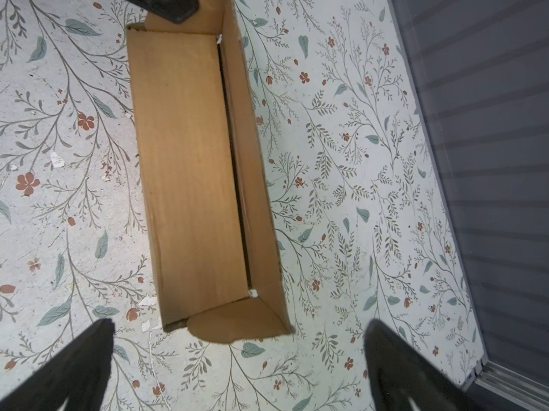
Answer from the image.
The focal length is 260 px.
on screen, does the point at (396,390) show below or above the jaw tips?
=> Below
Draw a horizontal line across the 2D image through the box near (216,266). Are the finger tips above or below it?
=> Below
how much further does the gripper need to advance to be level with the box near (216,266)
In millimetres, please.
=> 51 mm
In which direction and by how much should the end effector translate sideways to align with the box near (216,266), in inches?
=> Left 0.6 in
